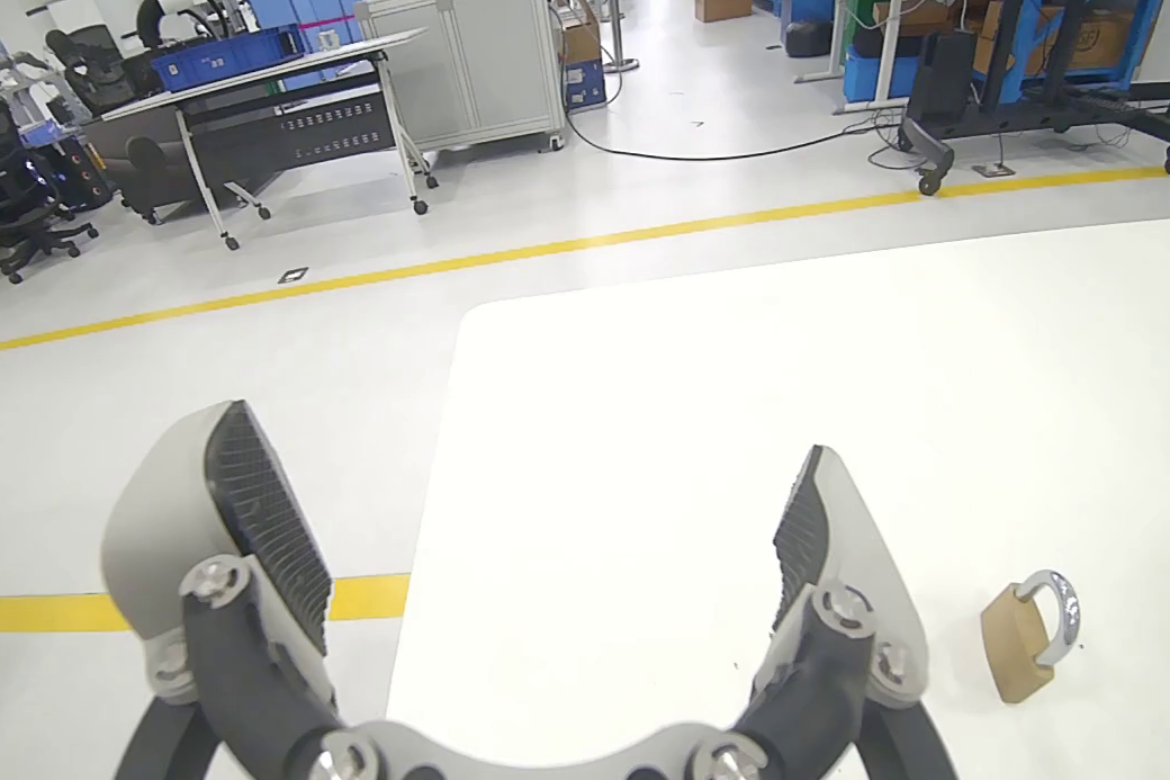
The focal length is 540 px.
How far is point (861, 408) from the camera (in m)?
0.370
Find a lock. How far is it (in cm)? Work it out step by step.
Location: (1022, 655)
Edge pixels: (1011, 583), (1052, 677)
Span in pixels = √((1052 - 1011)² + (677 - 583)²) = 103 px
Physical span ≈ 4.3 cm
Distance from the camera = focal length × physical span / span in pixels = 540 × 4.3 / 103 = 22.5 cm
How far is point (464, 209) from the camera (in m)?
2.576
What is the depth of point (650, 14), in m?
5.559
